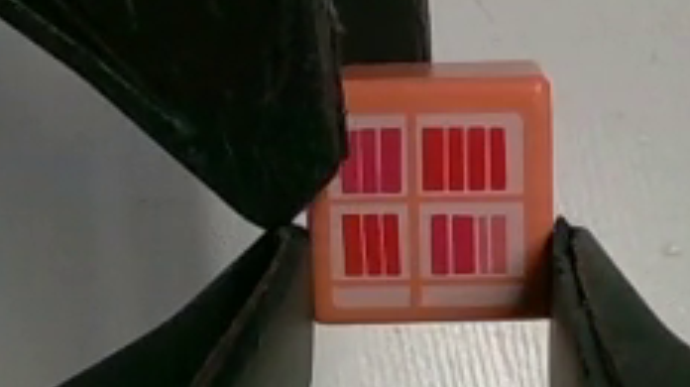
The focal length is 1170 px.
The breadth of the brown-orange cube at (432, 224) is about 0.027 m.
